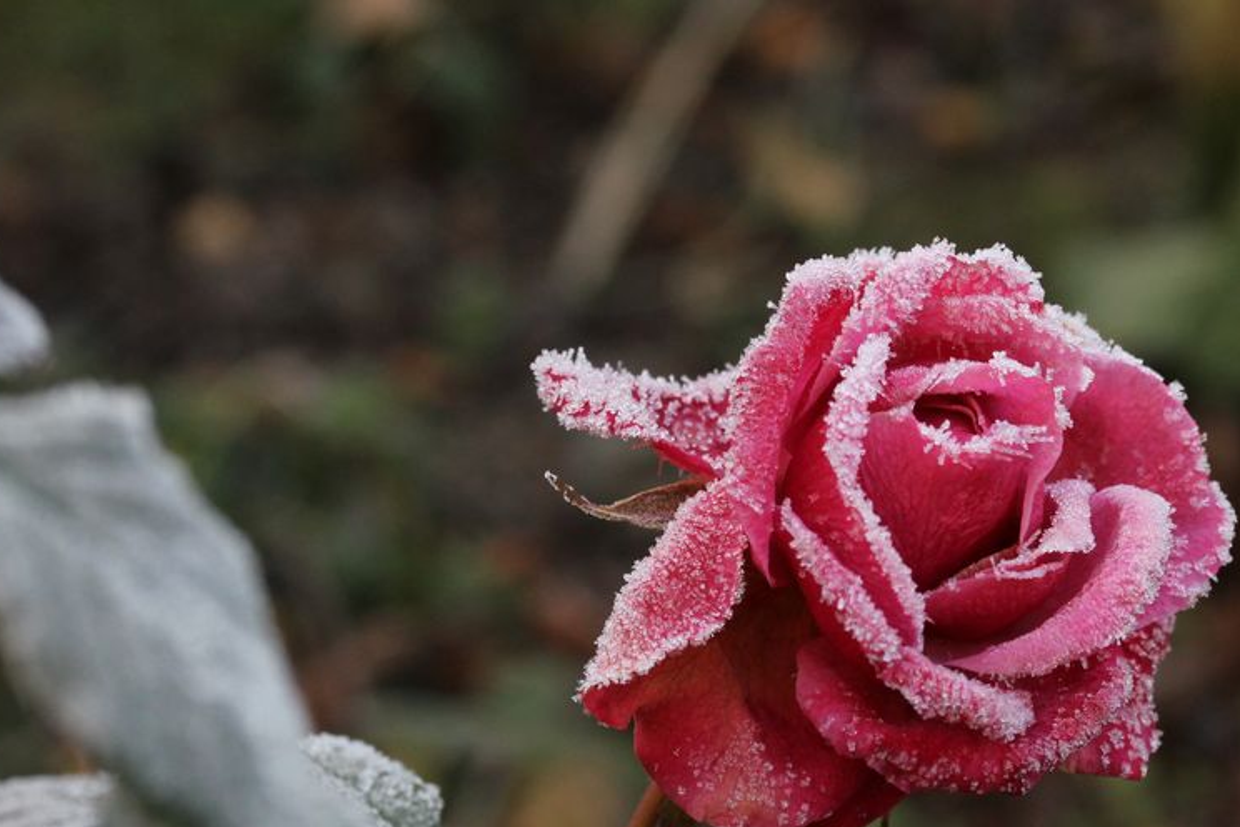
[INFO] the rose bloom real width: 0.068 m
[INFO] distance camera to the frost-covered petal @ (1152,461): 0.289 m
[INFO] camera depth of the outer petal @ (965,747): 0.270 m
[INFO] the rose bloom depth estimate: 0.277 m
